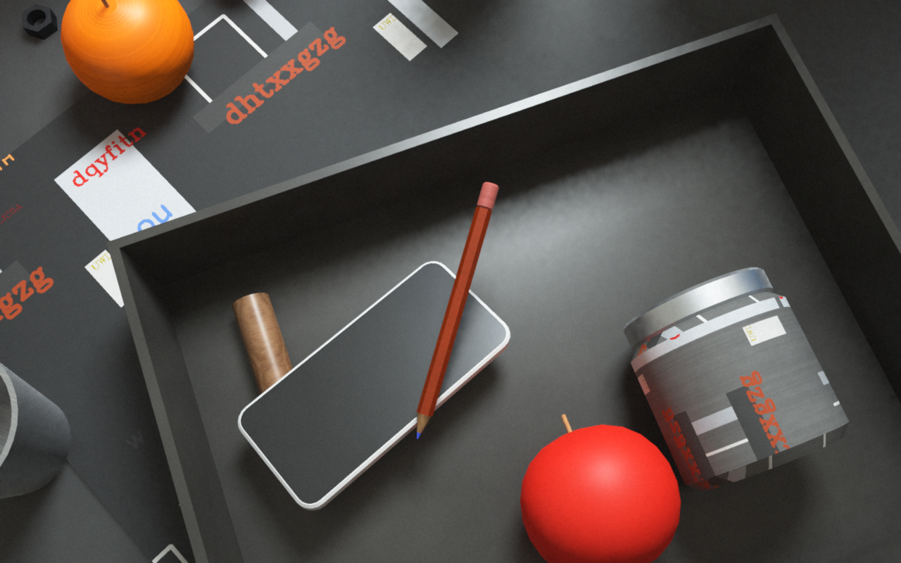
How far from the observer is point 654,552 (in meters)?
0.416

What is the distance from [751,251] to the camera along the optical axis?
0.529 meters

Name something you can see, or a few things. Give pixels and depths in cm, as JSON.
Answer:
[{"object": "phone", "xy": [367, 386], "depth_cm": 47.1}, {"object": "nut", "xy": [35, 16], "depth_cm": 57.7}]

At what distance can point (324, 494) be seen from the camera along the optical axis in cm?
44.5

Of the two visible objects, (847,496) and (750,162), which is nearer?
(847,496)

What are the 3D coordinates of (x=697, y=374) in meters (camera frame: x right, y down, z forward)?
(0.124, 0.046, 0.425)

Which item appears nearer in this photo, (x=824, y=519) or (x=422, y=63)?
(x=824, y=519)

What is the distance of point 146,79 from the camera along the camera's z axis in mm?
514

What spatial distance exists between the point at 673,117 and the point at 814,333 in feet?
0.534

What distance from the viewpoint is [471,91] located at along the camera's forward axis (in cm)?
56.4

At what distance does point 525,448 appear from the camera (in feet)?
1.620

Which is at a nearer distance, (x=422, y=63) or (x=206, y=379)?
(x=206, y=379)

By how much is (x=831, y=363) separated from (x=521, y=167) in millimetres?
223

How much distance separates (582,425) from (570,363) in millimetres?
37

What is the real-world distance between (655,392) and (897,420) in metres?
0.165

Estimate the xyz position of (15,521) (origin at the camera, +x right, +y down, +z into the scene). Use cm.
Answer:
(-24.9, 13.8, 48.6)

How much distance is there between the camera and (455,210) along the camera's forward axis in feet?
1.760

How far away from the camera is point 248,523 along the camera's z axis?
1.579 ft
